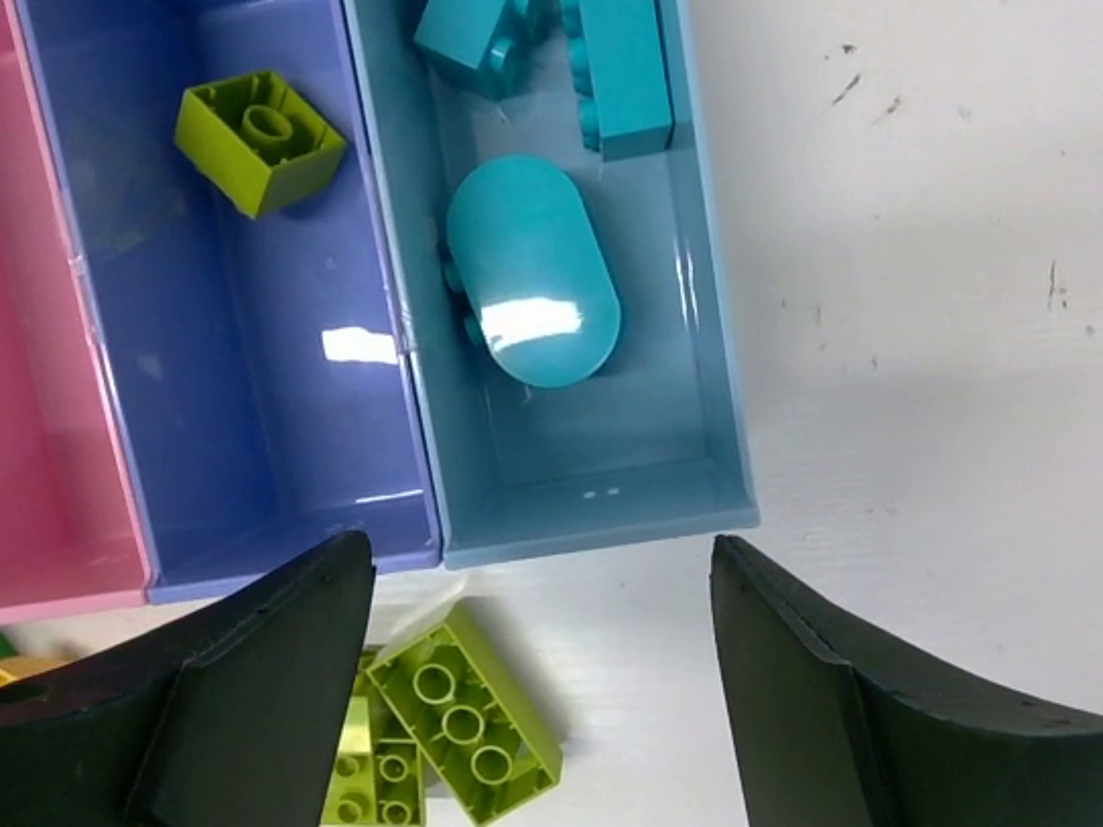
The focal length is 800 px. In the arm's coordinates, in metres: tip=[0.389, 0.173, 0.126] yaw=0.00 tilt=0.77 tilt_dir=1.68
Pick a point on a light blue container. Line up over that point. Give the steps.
Light blue container: pixel (628, 456)
Going straight down, the gripper lands at: (567, 506)
Error right in the picture ~ 0.013 m
Error up in the picture ~ 0.006 m
Picture right, in the arm's axes = (cos(yaw), sin(yaw)) = (cos(0.00), sin(0.00)) = (1.000, 0.000)
Picture up, in the arm's axes = (-sin(yaw), cos(yaw)) = (0.000, 1.000)
Move = error right * picture right + error up * picture up = 0.013 * (1.000, 0.000) + 0.006 * (0.000, 1.000) = (0.013, 0.006) m
Target = tip + move = (0.389, 0.173) + (0.013, 0.006) = (0.402, 0.179) m
Length of the move = sqrt(0.013**2 + 0.006**2) = 0.014 m
Lined up to begin with (within 0.02 m)? 0.014 < 0.02, so yes
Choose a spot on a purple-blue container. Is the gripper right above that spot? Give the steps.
Purple-blue container: pixel (258, 376)
Going straight down, the gripper lands at: (567, 506)
Error right in the picture ~ -0.105 m
Error up in the picture ~ 0.030 m
Picture right, in the arm's axes = (cos(yaw), sin(yaw)) = (cos(0.00), sin(0.00)) = (1.000, 0.000)
Picture up, in the arm's axes = (-sin(yaw), cos(yaw)) = (0.000, 1.000)
Move = error right * picture right + error up * picture up = -0.105 * (1.000, 0.000) + 0.030 * (0.000, 1.000) = (-0.105, 0.030) m
Target = tip + move = (0.389, 0.173) + (-0.105, 0.030) = (0.284, 0.203) m
Length of the move = sqrt((-0.105)**2 + 0.030**2) = 0.109 m
Lined up (within 0.02 m)? 0.109 >= 0.02, so no
